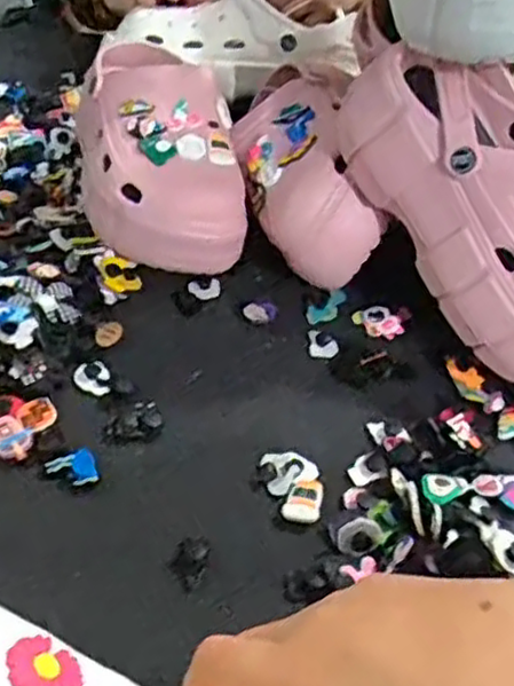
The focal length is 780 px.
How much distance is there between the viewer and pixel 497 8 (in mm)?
431

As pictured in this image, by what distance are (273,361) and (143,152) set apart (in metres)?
0.175

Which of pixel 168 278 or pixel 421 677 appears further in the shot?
pixel 168 278

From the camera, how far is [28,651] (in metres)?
0.277

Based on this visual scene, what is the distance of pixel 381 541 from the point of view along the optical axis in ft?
1.378

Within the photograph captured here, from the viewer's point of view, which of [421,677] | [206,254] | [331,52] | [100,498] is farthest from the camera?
[331,52]

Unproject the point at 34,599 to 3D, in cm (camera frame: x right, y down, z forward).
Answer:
(-11.1, 12.8, 38.9)

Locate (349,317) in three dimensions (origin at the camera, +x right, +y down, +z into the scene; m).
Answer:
(0.069, -0.019, 0.575)

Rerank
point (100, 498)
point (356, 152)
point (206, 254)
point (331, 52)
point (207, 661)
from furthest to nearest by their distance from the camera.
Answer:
point (331, 52), point (206, 254), point (356, 152), point (100, 498), point (207, 661)

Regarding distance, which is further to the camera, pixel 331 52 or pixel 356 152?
pixel 331 52

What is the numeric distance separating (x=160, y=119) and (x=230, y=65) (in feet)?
0.691

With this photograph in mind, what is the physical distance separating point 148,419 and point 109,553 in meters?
0.091

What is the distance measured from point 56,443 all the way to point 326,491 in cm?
16.2

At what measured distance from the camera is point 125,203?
0.544 meters

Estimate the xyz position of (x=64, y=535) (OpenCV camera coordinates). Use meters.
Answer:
(-0.104, 0.104, 0.419)

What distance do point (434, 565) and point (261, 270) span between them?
25.7 cm

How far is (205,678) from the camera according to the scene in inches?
11.02

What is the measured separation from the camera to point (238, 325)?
1.840 feet

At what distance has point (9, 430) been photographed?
0.464 m

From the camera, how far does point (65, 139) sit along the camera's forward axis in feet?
2.358

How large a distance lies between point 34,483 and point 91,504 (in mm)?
35

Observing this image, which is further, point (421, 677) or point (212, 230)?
point (212, 230)

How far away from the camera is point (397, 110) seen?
1.589ft
